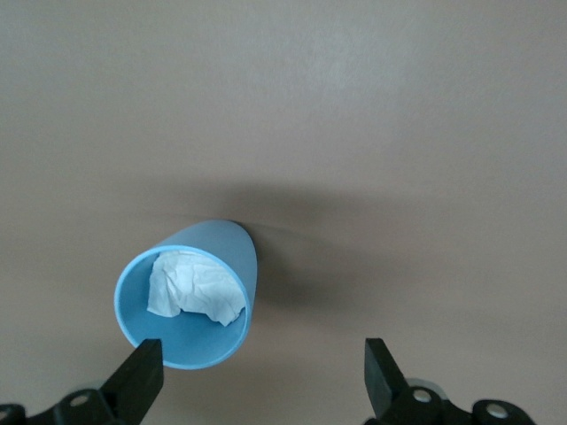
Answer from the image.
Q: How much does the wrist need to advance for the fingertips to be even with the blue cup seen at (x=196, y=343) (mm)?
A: roughly 59 millimetres
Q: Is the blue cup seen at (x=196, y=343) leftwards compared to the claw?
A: yes
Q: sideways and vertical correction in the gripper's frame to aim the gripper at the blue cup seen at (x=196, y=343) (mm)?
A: left: 49 millimetres, down: 27 millimetres
